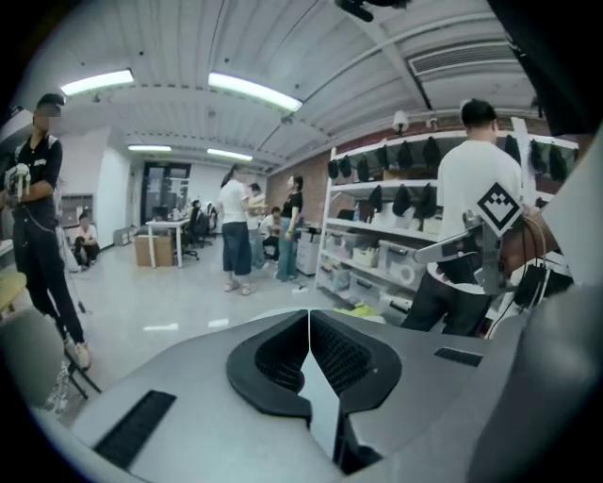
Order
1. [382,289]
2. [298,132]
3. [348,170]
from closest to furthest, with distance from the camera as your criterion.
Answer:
[382,289] → [348,170] → [298,132]

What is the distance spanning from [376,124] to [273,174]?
3999mm

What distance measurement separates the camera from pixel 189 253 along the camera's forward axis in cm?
239.0

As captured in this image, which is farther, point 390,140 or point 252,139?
point 252,139

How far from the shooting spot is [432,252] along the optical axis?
0.607 ft

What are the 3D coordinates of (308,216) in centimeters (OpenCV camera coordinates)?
(6.6, -55.4, 324.3)

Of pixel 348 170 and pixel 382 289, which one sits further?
pixel 348 170

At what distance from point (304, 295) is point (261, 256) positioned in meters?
1.135

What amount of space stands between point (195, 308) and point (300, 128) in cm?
335.4

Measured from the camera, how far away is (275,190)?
15.432ft

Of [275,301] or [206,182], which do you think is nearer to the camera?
[275,301]

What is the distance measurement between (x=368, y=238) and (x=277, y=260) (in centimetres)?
195.2

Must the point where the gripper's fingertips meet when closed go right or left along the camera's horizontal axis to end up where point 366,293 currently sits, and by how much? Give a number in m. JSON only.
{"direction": "right", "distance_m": 0.606}

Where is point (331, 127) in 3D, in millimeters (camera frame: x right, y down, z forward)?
(510, -2263, 2407)

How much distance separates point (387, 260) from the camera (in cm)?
112.0

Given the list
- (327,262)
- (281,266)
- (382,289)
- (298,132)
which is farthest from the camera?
(298,132)

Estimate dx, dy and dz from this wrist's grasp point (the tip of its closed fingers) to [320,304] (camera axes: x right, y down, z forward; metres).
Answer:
(0.176, 0.723, 1.540)

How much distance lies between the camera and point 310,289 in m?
1.997

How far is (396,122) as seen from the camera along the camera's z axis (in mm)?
1052

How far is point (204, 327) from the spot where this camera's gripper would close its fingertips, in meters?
1.438

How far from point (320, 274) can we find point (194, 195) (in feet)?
15.784

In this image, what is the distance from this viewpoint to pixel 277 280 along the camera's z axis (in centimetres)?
212.6

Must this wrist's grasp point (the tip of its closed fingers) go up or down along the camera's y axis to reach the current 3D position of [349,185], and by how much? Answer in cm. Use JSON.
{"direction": "up", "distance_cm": 69.0}

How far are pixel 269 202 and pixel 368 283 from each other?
15.005 ft

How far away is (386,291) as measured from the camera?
44.77 inches

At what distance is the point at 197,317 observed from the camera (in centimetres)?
107.0

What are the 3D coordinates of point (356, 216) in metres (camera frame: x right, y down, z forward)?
(0.594, -0.282, 1.604)
